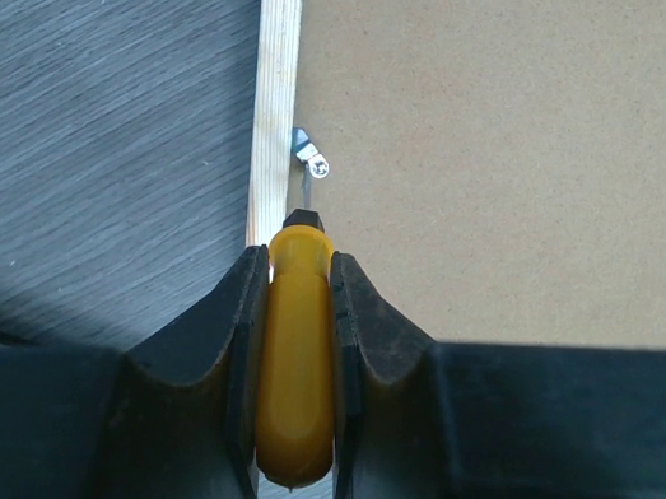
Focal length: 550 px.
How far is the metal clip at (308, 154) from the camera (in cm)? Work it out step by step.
True span ≈ 2.2 cm
Opposite edges: (292, 135), (325, 175)
Span in the image = sqrt((325 - 292)^2 + (175 - 135)^2) = 52 px
Distance = focal length * true span / span in the image = 550 * 2.2 / 52 = 23.3 cm
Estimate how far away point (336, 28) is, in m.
0.21
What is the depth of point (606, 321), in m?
0.26
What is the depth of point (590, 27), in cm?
21.8
